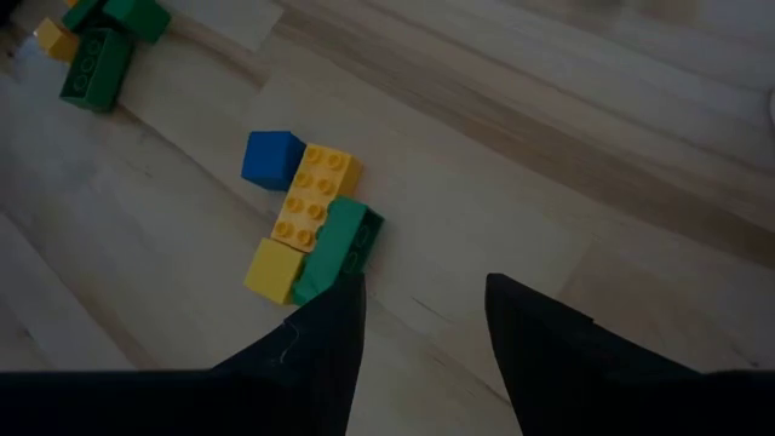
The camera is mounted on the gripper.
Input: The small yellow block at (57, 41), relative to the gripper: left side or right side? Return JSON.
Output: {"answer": "left"}
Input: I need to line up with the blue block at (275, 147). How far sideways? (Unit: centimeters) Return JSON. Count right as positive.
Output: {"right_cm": -8.2}
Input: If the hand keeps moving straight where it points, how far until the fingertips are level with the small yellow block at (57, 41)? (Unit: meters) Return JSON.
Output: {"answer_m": 0.257}
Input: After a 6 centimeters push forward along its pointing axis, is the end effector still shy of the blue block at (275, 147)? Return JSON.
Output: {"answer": true}
